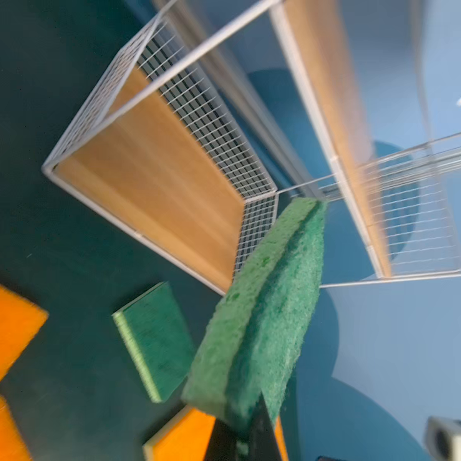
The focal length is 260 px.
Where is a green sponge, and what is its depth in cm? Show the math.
Pixel: (150, 322)
Edge pixels: (138, 296), (179, 384)
Apparent size = sqrt((179 - 138)^2 + (384 - 296)^2) = 97 px
True size ≈ 11.7 cm
Distance = focal length * true size / apparent size = 260 * 11.7 / 97 = 31.4 cm
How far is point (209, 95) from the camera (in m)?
0.380
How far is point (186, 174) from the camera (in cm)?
38.1
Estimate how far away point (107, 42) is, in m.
0.308
